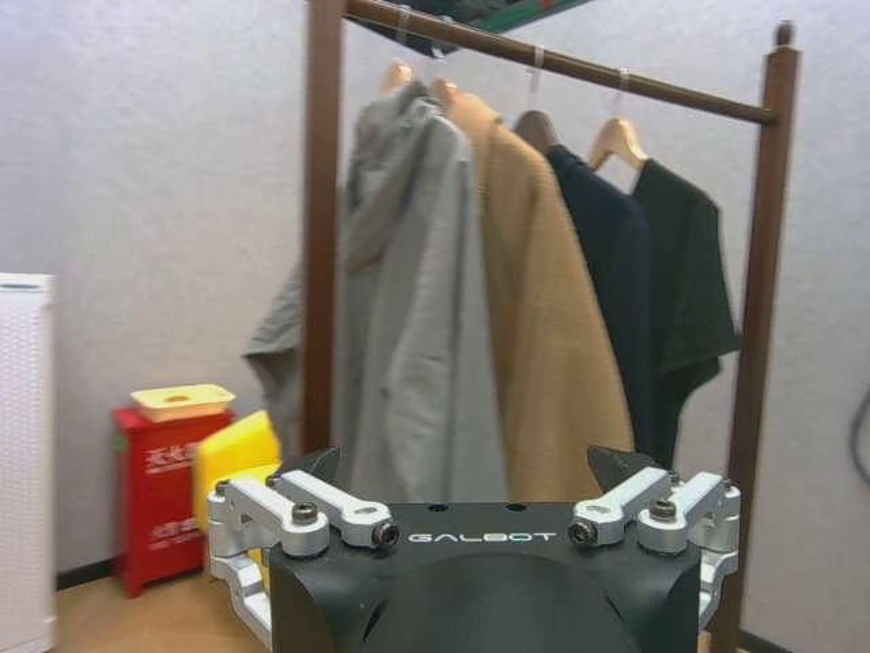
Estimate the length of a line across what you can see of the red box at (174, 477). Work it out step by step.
True size ≈ 51.4 cm
Edge pixels: (174, 422), (174, 574)
Apparent size = 574 - 422 = 152 px
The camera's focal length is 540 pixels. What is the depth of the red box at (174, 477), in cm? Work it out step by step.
Depth = focal length × true size / apparent size = 540 × 51.4 / 152 = 182.6 cm
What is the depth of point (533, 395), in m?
0.446
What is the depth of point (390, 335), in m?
0.526
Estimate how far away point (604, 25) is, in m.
1.976
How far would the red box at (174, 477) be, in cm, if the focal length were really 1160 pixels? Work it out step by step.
Depth = focal length × true size / apparent size = 1160 × 51.4 / 152 = 392.3 cm
